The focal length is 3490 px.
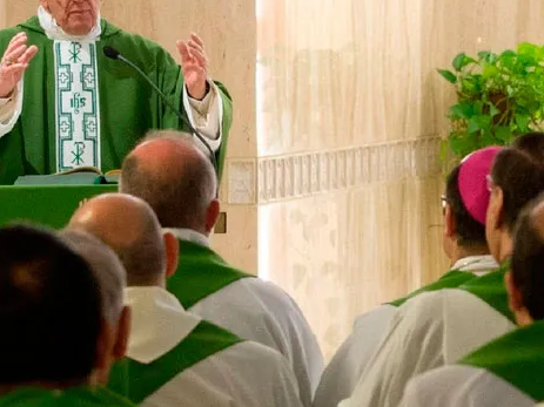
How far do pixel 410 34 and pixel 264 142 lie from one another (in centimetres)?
366

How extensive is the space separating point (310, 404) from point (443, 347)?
1521 millimetres

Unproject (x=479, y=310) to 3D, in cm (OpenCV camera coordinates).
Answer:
(46, 24, 771)

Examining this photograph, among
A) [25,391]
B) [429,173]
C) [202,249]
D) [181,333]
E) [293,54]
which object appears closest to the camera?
[25,391]

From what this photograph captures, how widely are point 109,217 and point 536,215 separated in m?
1.19

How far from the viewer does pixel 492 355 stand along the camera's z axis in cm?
655

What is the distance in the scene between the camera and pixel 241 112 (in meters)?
17.5

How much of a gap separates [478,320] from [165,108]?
643 centimetres

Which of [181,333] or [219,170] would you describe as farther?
[219,170]

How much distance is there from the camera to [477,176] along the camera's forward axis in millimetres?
8561

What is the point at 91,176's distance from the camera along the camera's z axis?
11598mm

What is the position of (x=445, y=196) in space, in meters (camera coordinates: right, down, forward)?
(0.43, -0.02, 8.64)

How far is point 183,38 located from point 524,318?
36.8 ft

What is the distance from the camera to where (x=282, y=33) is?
17952 mm

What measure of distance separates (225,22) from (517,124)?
344 cm

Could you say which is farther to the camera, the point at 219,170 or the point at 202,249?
the point at 219,170

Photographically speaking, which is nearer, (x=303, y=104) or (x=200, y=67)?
(x=200, y=67)

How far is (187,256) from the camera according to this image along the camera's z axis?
8991mm

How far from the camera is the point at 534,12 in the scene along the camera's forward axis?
73.6 ft

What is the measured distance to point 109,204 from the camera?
23.8 feet

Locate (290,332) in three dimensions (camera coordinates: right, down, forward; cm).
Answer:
(5, 34, 919)

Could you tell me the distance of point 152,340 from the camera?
7484 millimetres

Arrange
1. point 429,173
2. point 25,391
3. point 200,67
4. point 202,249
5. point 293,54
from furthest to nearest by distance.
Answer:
point 429,173 > point 293,54 > point 200,67 > point 202,249 > point 25,391
